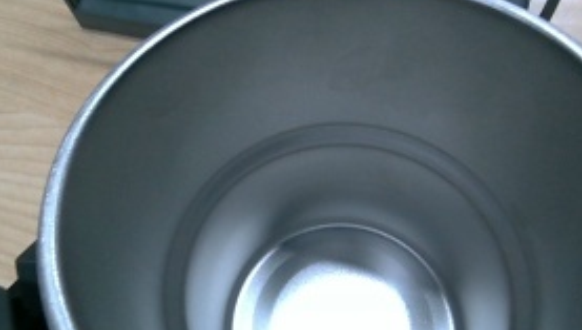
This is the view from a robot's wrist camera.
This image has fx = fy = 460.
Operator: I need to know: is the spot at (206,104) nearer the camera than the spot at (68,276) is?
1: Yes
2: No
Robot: 2
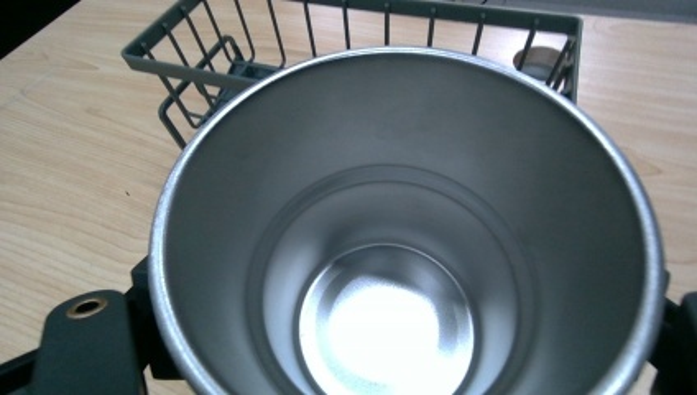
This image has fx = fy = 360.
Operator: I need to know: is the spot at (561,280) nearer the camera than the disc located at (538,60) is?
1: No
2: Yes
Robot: 2
